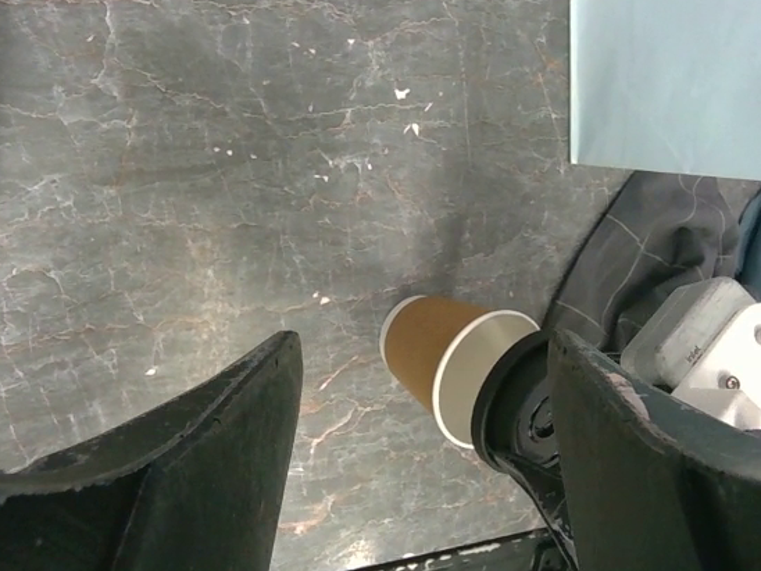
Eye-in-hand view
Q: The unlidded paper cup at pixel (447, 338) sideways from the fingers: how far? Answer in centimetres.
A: right: 1.3
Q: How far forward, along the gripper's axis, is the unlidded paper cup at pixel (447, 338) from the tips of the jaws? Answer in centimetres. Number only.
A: 11.0
